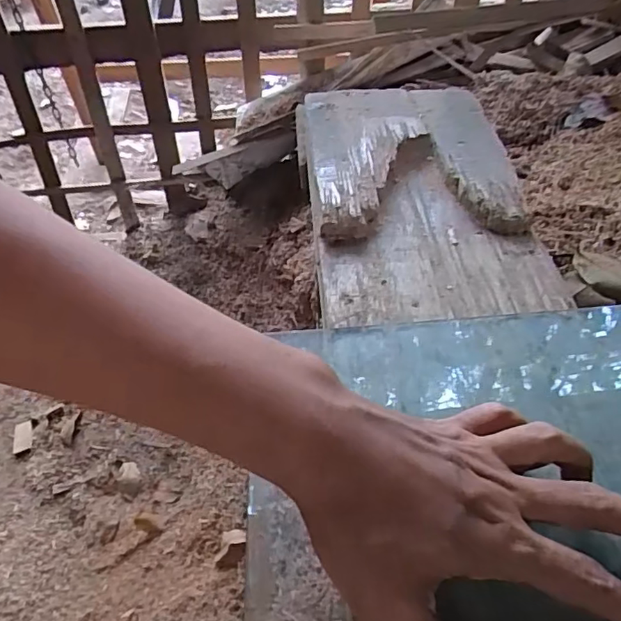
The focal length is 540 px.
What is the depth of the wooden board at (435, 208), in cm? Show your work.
Opposite edges: (319, 301), (573, 301)
True size: about 21.9 cm
Apparent size = 573 - 319 = 254 px
Distance = focal length * true size / apparent size = 540 * 21.9 / 254 = 46.6 cm
